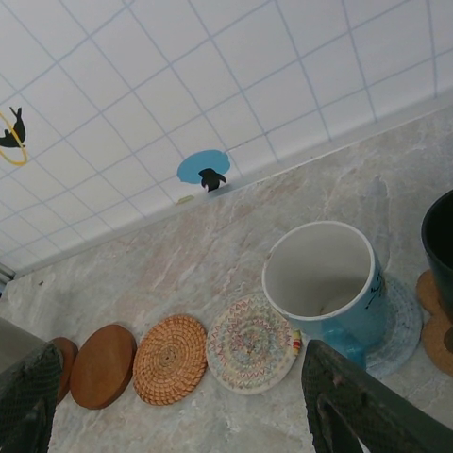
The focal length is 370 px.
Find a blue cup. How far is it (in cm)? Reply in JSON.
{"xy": [326, 283], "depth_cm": 33.0}
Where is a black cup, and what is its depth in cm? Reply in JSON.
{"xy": [451, 247], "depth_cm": 27.4}
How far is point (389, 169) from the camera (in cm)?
41.3
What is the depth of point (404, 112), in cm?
47.0
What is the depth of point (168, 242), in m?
0.57
